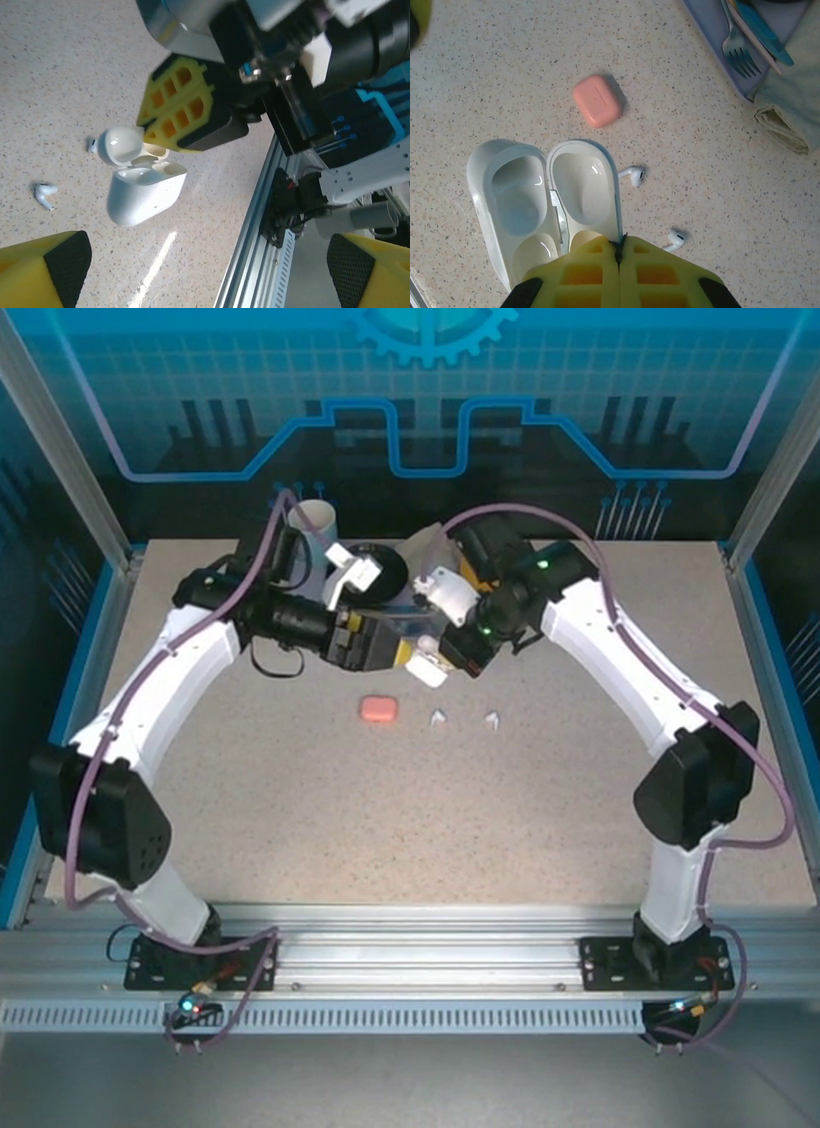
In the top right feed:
Would the pink case @ (596, 100) make it through a 20 mm-wide passage? Answer yes or no.
no
Straight-line distance, the folded cloth @ (788, 109) to the white charging case @ (525, 192), in millimeters?
266 mm
Report the depth value at the pink case @ (596, 100). (Unit: millimeters)
285 mm
Depth to the white charging case @ (525, 192), please. (Unit: millimeters)
80 mm
From the camera, how far is the folded cloth @ (788, 109), in millimeters?
246 mm
